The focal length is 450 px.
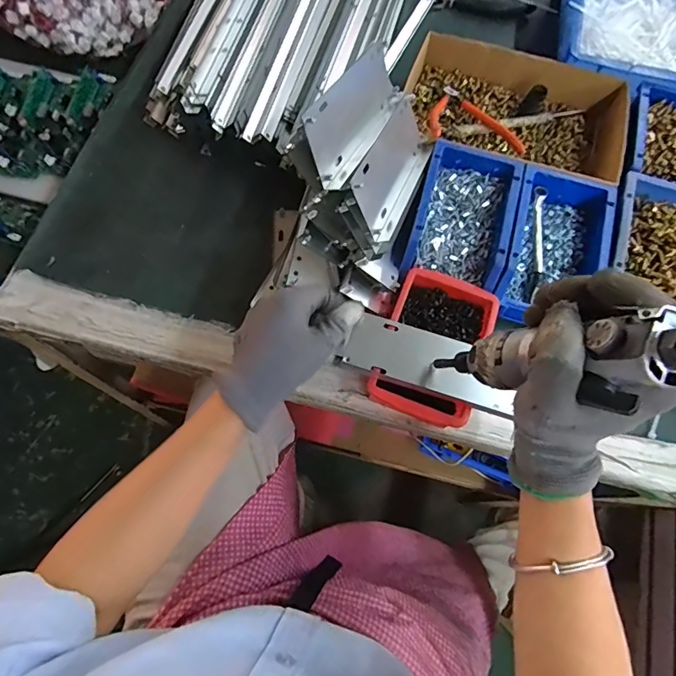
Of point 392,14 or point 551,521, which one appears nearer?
point 551,521

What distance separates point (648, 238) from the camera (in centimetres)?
47.5

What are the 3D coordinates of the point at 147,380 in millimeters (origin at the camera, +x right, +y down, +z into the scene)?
(-363, 80, 859)

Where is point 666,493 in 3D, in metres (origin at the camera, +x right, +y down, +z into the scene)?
(0.331, 0.156, 0.454)

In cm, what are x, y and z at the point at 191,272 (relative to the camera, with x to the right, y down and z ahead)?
(-16.8, -7.6, 51.8)

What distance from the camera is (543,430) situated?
0.864 ft

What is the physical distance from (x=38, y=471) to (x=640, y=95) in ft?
4.750

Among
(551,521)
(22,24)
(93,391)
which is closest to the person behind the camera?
(551,521)

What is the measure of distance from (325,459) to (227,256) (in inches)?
23.61

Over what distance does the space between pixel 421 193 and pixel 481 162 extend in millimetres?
101

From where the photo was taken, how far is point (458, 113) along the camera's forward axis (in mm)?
593

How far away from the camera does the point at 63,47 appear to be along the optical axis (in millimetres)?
655

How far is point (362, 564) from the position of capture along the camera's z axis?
0.697 metres

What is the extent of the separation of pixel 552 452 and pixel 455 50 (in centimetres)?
54.2

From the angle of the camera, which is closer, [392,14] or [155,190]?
[155,190]

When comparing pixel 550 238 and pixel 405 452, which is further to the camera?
pixel 405 452

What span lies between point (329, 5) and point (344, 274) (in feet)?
1.344

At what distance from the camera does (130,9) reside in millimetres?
670

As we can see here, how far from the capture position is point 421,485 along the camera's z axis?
1.165 m

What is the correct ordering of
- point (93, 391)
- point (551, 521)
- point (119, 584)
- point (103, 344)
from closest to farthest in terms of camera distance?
point (551, 521)
point (119, 584)
point (103, 344)
point (93, 391)

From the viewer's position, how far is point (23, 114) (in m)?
0.623

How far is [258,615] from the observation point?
13.62 inches

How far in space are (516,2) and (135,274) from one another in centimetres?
69.5
